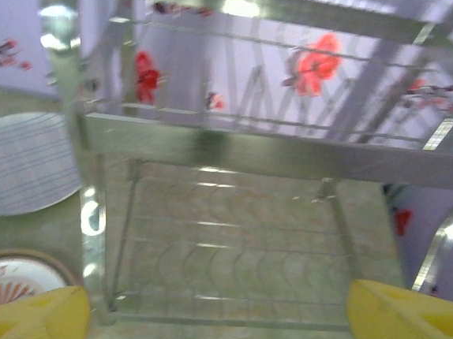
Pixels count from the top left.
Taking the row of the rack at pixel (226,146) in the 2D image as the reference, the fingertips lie below it.
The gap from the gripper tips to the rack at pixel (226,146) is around 11.1 centimetres.
